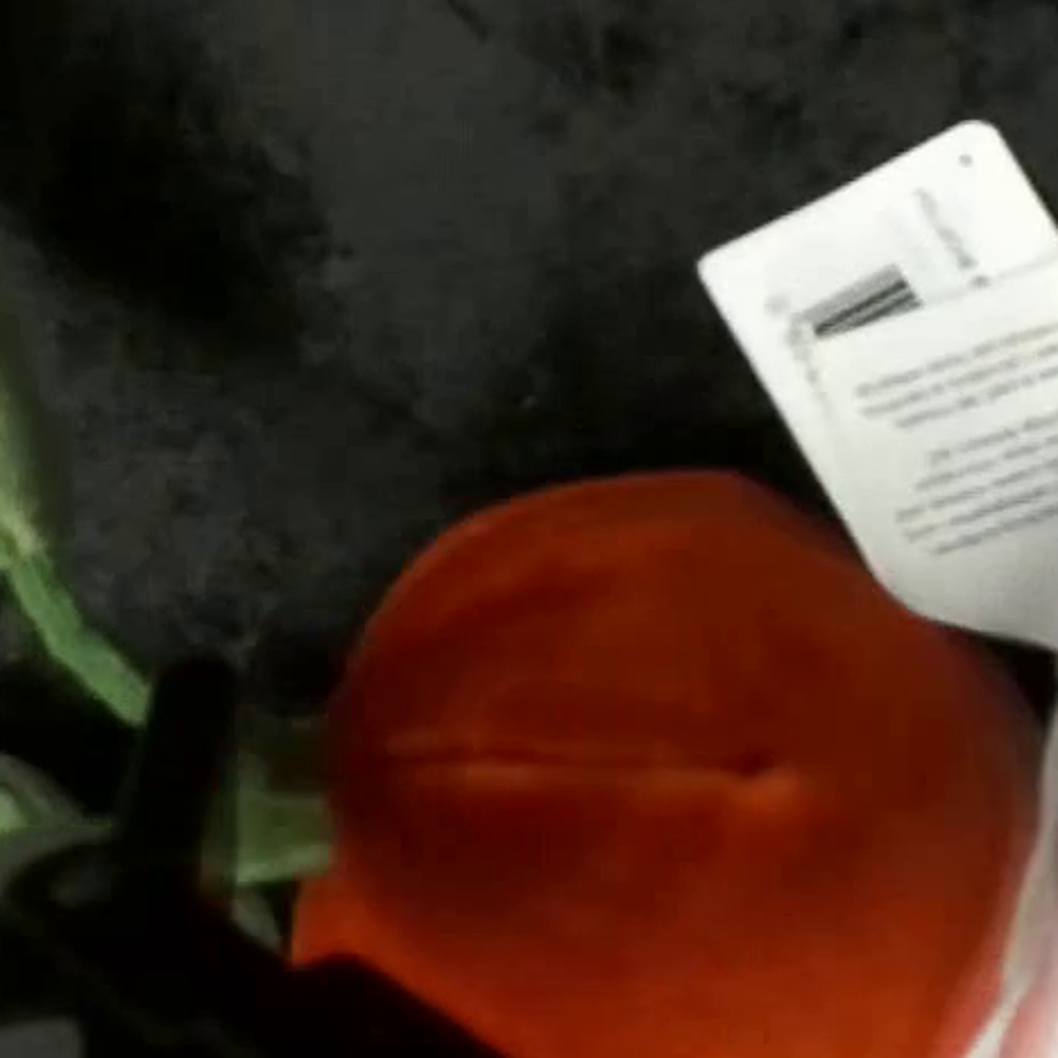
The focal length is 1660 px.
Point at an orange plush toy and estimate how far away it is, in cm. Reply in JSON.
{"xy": [683, 757], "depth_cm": 14.7}
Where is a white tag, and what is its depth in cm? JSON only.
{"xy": [1025, 467], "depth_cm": 16.3}
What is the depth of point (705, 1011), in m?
0.14
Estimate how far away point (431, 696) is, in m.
0.16
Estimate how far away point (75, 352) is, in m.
0.21
